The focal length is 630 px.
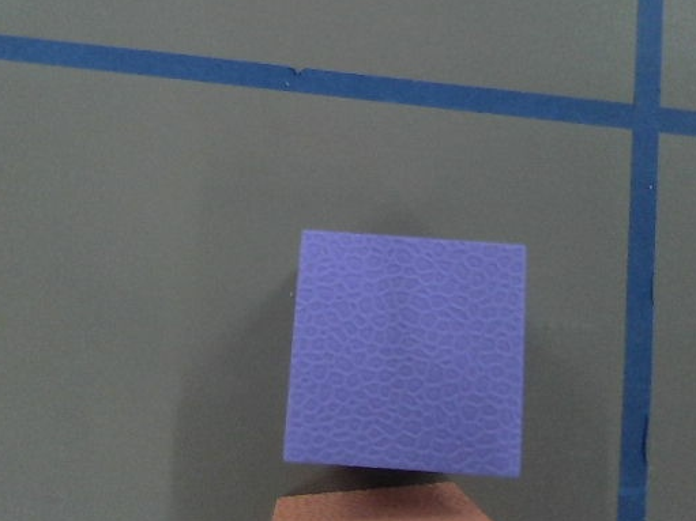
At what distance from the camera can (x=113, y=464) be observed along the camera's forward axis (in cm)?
21.7

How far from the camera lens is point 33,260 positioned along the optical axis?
8.83 inches

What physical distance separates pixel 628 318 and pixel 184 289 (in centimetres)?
16.0

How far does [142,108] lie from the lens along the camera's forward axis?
0.233 metres

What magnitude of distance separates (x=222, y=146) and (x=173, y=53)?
41mm

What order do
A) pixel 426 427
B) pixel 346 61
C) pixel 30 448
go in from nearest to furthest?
pixel 426 427 → pixel 30 448 → pixel 346 61

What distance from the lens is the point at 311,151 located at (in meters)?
0.234

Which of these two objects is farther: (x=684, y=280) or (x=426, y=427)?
(x=684, y=280)

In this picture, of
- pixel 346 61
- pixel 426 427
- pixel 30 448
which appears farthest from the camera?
pixel 346 61

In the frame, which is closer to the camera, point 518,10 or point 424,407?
point 424,407

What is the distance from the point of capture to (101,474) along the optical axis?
0.709 ft

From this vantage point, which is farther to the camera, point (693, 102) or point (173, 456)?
point (693, 102)

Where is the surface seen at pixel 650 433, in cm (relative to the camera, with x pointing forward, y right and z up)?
(22.6, 10.7, -6.1)

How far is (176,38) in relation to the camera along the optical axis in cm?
23.8

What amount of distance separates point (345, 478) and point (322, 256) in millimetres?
93

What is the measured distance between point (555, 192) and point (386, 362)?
11.2cm

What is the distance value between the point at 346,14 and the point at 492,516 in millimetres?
191

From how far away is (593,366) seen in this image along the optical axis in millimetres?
228

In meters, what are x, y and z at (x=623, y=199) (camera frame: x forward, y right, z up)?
(0.237, 0.102, 0.023)

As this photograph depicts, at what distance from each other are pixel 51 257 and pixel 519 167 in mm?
174

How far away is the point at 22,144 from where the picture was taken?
9.04 inches

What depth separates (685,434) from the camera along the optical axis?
0.227 metres

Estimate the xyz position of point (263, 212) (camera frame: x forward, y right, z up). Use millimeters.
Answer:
(230, -31, 17)
